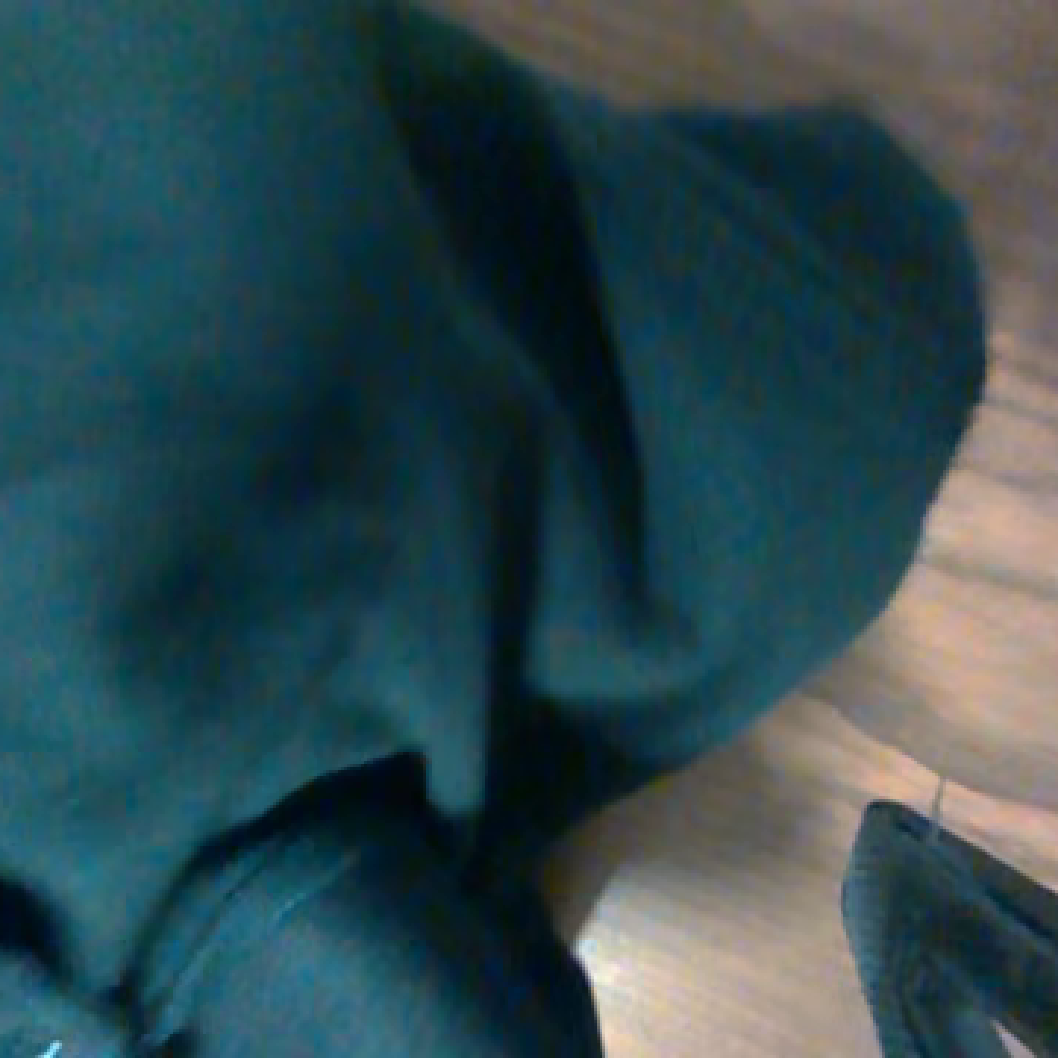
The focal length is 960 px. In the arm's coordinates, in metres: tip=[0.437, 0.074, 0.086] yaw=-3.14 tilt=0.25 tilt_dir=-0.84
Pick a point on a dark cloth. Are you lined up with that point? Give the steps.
Dark cloth: pixel (498, 310)
Where the gripper would land: (482, 590)
Gap right in the picture ≈ 0.002 m
Gap up in the picture ≈ 0.053 m
Picture right, in the arm's axes = (cos(yaw), sin(yaw)) = (cos(-3.14), sin(-3.14)) = (-1.000, -0.002)
Picture up, in the arm's axes = (-sin(yaw), cos(yaw)) = (0.002, -1.000)
Move = gap right × picture right + gap up × picture up = 0.002 × (-1.000, -0.002) + 0.053 × (0.002, -1.000) = (-0.002, -0.053) m
New position = tip + move = (0.437, 0.074) + (-0.002, -0.053) = (0.435, 0.021) m
Distance to move = √((-0.002)² + (-0.053)²) = 0.053 m
Lined up (within 0.02 m)? 0.053 ≥ 0.02, so no
